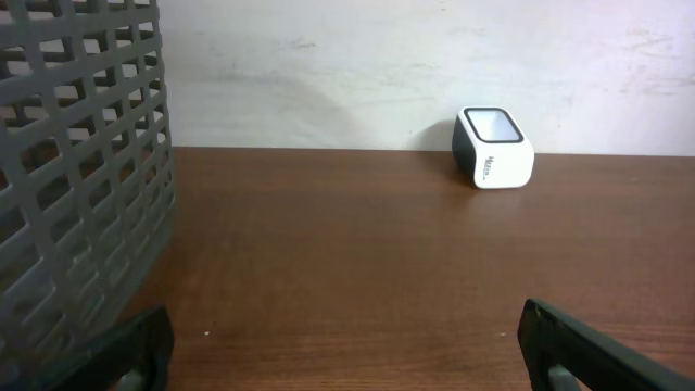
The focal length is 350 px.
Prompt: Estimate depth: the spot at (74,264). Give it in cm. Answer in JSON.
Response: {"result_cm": 21.8}

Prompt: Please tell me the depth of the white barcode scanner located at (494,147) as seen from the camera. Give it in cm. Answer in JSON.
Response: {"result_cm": 50.1}

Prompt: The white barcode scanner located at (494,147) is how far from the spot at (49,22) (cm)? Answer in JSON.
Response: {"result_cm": 48.4}

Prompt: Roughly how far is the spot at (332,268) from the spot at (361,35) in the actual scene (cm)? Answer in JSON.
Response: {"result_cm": 36.9}

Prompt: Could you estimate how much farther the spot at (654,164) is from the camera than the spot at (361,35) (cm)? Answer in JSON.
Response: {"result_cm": 8.7}

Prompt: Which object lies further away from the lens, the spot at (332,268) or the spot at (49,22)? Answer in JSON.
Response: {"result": "spot at (332,268)"}

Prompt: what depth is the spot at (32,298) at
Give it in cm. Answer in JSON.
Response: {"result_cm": 18.7}

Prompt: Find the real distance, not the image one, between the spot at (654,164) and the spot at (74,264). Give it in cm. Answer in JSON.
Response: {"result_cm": 83.7}

